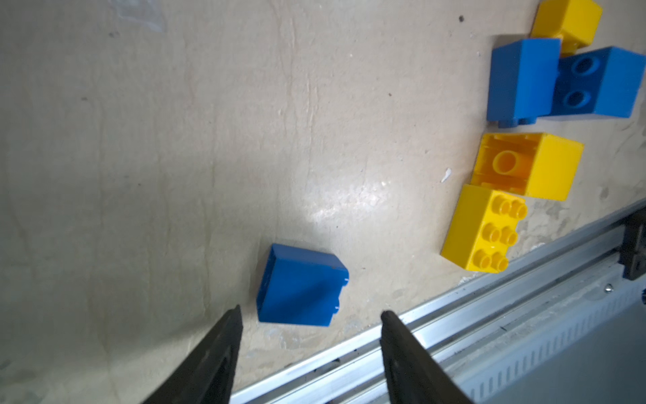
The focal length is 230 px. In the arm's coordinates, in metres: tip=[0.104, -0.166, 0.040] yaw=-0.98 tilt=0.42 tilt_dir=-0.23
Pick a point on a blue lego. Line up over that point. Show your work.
Blue lego: pixel (306, 276)
Where the gripper would land: (298, 299)
Gap right in the image ≈ 0.005 m
Gap up in the image ≈ 0.011 m
Image right, in the arm's axes = (cos(yaw), sin(yaw)) = (cos(-0.98), sin(-0.98)) = (0.557, -0.830)
Image up, in the arm's axes = (-sin(yaw), cos(yaw)) = (0.830, 0.557)
Move = gap right × image right + gap up × image up = 0.005 × (0.557, -0.830) + 0.011 × (0.830, 0.557) = (0.012, 0.002) m
Target = tip + move = (0.104, -0.166) + (0.012, 0.002) = (0.116, -0.164) m
Length of the move = √(0.012² + 0.002²) = 0.012 m
Lined up to begin with (within 0.02 m)? 0.012 < 0.02, so yes
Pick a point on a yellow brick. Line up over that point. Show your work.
Yellow brick: pixel (481, 236)
Where the gripper would land: (298, 299)
Gap right in the image ≈ 0.113 m
Gap up in the image ≈ 0.020 m
Image right, in the arm's axes = (cos(yaw), sin(yaw)) = (cos(-0.98), sin(-0.98)) = (0.557, -0.830)
Image up, in the arm's axes = (-sin(yaw), cos(yaw)) = (0.830, 0.557)
Move = gap right × image right + gap up × image up = 0.113 × (0.557, -0.830) + 0.020 × (0.830, 0.557) = (0.080, -0.083) m
Target = tip + move = (0.104, -0.166) + (0.080, -0.083) = (0.184, -0.249) m
Length of the move = √(0.080² + (-0.083)²) = 0.115 m
Lined up to begin with (within 0.02 m)? 0.115 ≥ 0.02, so no
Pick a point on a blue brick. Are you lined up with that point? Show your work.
Blue brick: pixel (579, 97)
Where the gripper would land: (298, 299)
Gap right in the image ≈ 0.163 m
Gap up in the image ≈ 0.096 m
Image right, in the arm's axes = (cos(yaw), sin(yaw)) = (cos(-0.98), sin(-0.98)) = (0.557, -0.830)
Image up, in the arm's axes = (-sin(yaw), cos(yaw)) = (0.830, 0.557)
Move = gap right × image right + gap up × image up = 0.163 × (0.557, -0.830) + 0.096 × (0.830, 0.557) = (0.170, -0.082) m
Target = tip + move = (0.104, -0.166) + (0.170, -0.082) = (0.274, -0.248) m
Length of the move = √(0.170² + (-0.082)²) = 0.189 m
Lined up (within 0.02 m)? 0.189 ≥ 0.02, so no
